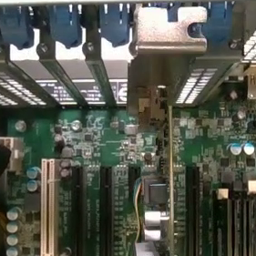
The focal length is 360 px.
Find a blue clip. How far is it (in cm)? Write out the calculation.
Position in the image: (18, 27)
Edges: (0, 29), (31, 25)
Size in the image = sqrt((31 - 0)^2 + (29 - 25)^2) = 31 px
True size ≈ 1.2 cm
Distance from the camera = focal length * true size / size in the image = 360 * 1.2 / 31 = 13.9 cm
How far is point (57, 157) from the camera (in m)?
0.266
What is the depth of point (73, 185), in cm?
25.9
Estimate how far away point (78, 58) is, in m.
0.160
